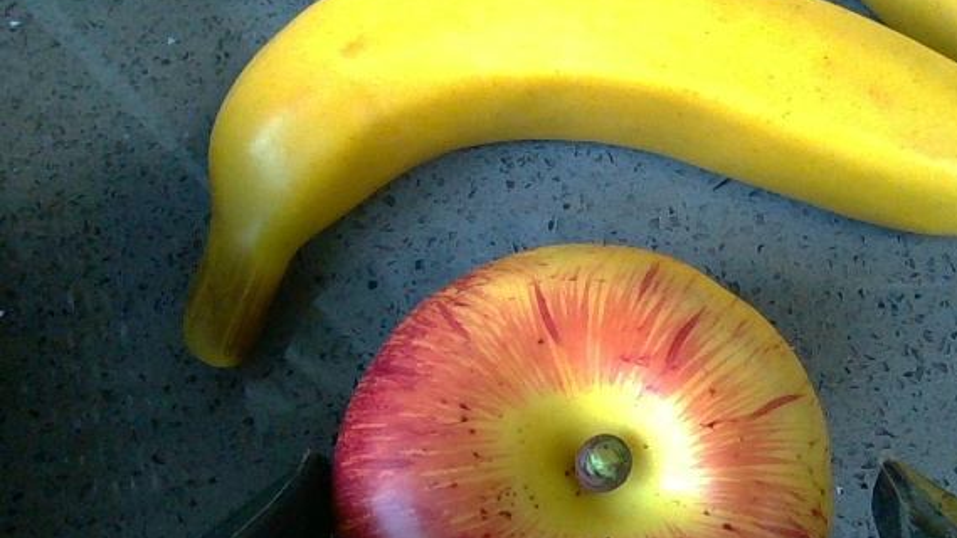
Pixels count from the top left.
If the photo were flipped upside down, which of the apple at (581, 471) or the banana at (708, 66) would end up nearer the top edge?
The apple
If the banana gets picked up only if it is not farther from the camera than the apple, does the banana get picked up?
No
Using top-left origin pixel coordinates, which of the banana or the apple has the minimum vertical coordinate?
The banana
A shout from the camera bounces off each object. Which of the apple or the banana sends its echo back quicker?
The apple
